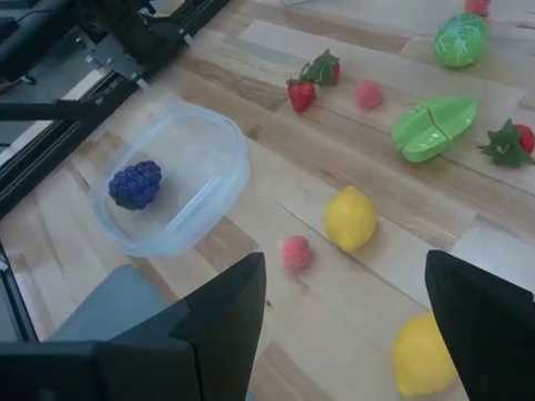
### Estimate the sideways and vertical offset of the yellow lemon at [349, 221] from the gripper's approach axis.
Right: 0.018m, then down: 0.059m

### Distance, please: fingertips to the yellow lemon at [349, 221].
About 0.179m

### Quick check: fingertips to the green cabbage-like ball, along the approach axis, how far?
About 0.278m

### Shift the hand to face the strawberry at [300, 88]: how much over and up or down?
Left: 0.025m, then up: 0.032m

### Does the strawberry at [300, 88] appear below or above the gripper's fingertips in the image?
Above

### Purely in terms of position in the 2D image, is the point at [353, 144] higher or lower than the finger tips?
Higher

